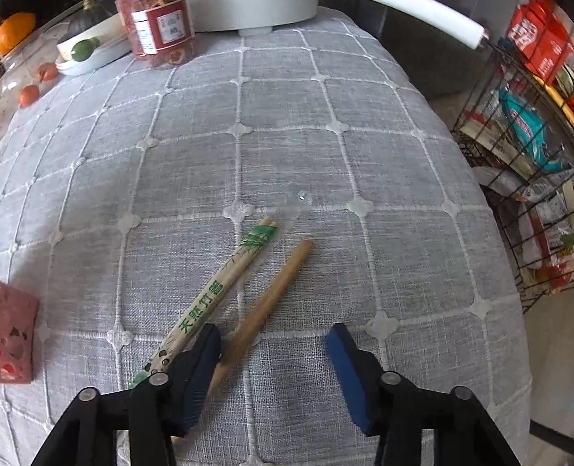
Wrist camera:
From the camera, how far is the surface at (449, 337)?
Options: 5 cm | 1 cm | 11 cm | 3 cm
11 cm
how far between the surface at (333, 206) and the surface at (163, 152)
Options: 24 cm | 12 cm
12 cm
Compute the depth of the surface at (247, 101) in camera coordinates.
Options: 83 cm | 18 cm | 39 cm
18 cm
am i right that the surface at (437, 341) is further from camera than the surface at (296, 447)
Options: No | Yes
Yes
